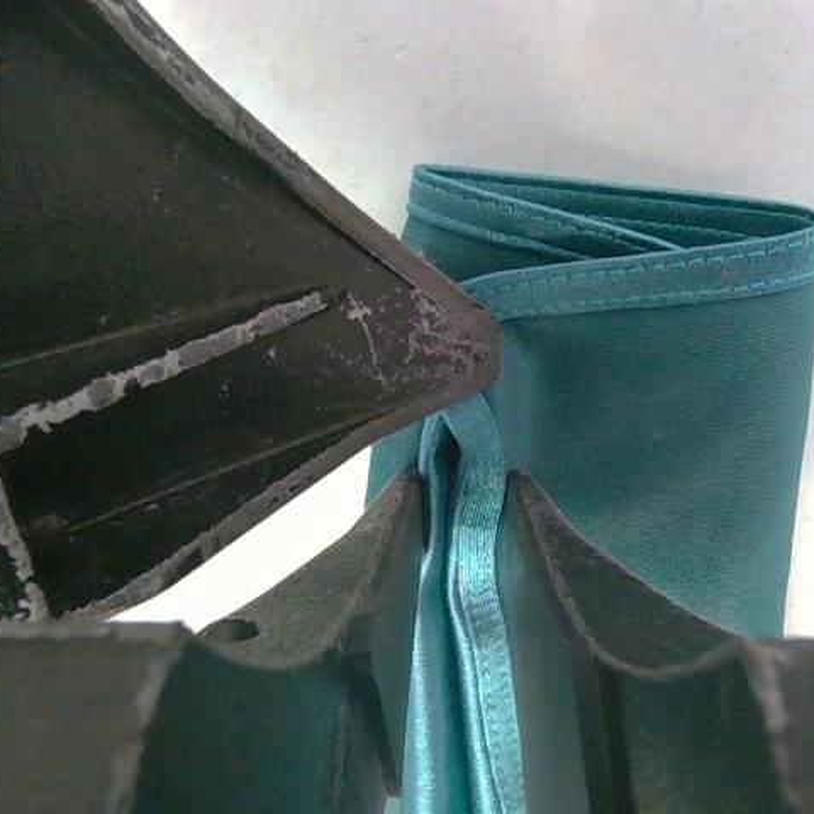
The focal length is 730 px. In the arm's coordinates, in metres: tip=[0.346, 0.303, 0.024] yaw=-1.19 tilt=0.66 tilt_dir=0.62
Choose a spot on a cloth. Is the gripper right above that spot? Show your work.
Cloth: at (645, 287)
Going straight down, the gripper lands at: (461, 490)
Error right in the picture ≈ 0.034 m
Error up in the picture ≈ 0.044 m
Picture right, in the arm's axes = (cos(yaw), sin(yaw)) = (cos(-1.19), sin(-1.19)) = (0.372, -0.928)
Picture up, in the arm's axes = (-sin(yaw), cos(yaw)) = (0.928, 0.372)
Move = error right * picture right + error up * picture up = 0.034 * (0.372, -0.928) + 0.044 * (0.928, 0.372) = (0.053, -0.015) m
Target = tip + move = (0.346, 0.303) + (0.053, -0.015) = (0.399, 0.288) m
Distance to move = sqrt(0.053^2 + (-0.015)^2) = 0.055 m
Lined up (within 0.02 m)? 0.055 >= 0.02, so no
